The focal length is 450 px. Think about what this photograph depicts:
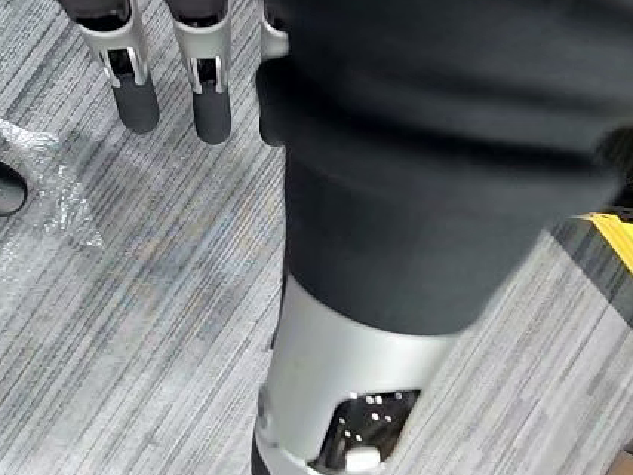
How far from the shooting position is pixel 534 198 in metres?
0.066

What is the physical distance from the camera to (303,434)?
118mm

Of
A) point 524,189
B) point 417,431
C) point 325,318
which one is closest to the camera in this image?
point 524,189

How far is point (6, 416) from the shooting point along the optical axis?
1.848 ft

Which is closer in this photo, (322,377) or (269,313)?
(322,377)

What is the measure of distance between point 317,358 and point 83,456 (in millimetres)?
669

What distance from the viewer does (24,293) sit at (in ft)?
1.812

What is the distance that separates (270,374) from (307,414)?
0.051ft

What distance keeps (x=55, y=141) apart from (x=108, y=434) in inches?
16.26

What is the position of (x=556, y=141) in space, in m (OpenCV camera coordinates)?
(0.031, -0.013, 0.063)

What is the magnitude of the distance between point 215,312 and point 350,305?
0.593m

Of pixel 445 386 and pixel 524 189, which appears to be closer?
pixel 524 189

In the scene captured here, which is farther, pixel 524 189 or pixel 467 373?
pixel 467 373

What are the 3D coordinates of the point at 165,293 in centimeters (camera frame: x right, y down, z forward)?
(-21.7, 7.9, 61.9)

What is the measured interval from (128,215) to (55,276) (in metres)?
0.125

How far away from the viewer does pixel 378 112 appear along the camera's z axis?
0.213ft

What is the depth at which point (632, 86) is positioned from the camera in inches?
2.34

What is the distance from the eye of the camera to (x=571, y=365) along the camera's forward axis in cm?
92.8

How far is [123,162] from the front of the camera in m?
0.574

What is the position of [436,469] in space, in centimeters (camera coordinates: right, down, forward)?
(21.1, 41.2, 81.2)

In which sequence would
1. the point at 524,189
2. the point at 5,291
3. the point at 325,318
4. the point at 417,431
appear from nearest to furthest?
1. the point at 524,189
2. the point at 325,318
3. the point at 5,291
4. the point at 417,431

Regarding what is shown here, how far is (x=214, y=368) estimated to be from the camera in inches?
26.07

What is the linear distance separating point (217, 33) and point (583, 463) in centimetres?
118.8
